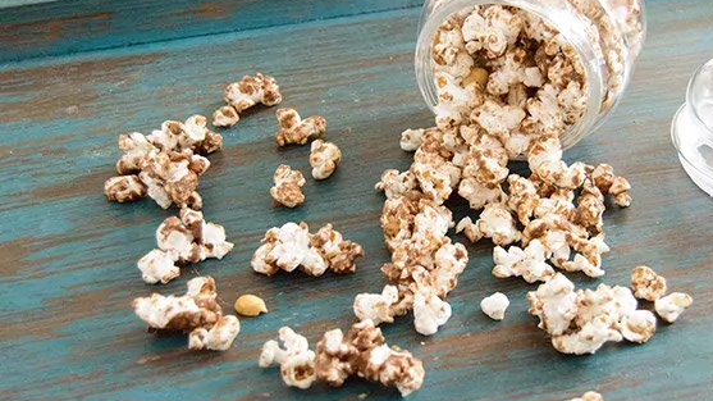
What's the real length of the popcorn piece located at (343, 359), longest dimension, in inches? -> 2.6 inches.
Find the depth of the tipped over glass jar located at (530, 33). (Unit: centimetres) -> About 70.4 centimetres from the camera.
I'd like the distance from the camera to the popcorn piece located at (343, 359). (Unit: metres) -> It's 0.618 metres away.
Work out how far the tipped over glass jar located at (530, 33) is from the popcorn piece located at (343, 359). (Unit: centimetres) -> About 18.4 centimetres.
